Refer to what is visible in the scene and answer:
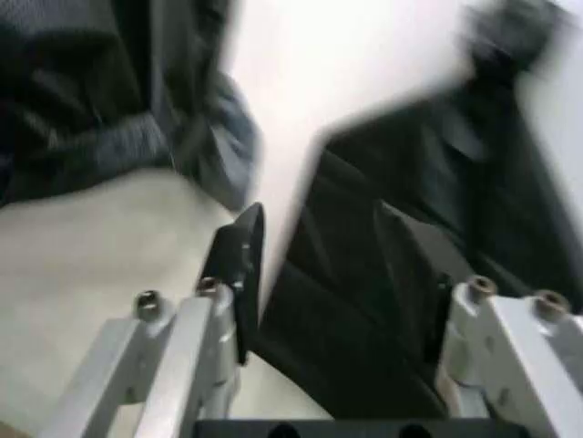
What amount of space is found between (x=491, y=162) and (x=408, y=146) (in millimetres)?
81

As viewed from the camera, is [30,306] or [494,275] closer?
[494,275]

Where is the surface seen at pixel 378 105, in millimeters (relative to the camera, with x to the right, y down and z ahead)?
(121, -117, 392)

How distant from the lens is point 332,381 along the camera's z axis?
378mm

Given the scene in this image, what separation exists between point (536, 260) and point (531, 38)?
150 mm

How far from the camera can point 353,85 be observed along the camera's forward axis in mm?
414

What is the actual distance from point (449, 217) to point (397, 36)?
19.6 cm

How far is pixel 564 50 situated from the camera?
0.937 ft

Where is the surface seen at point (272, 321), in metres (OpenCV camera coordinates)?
(-0.020, 0.105, 0.417)

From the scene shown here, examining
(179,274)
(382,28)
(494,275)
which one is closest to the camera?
(494,275)

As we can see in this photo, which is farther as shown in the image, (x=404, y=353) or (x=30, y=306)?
(x=30, y=306)

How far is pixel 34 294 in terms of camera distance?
514 mm

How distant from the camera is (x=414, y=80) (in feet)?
1.206

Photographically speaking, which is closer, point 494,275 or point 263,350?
point 494,275

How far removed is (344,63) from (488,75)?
18.8 cm

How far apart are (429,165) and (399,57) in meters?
0.127

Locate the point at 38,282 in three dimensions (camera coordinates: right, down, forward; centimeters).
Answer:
(-43.4, 7.8, 51.2)

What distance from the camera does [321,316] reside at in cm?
38.3

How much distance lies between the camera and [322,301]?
0.382 meters

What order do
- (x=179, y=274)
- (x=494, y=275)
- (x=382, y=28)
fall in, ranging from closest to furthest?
(x=494, y=275)
(x=382, y=28)
(x=179, y=274)

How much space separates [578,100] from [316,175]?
0.265m

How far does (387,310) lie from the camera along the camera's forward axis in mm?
335

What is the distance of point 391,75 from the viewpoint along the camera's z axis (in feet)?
1.262
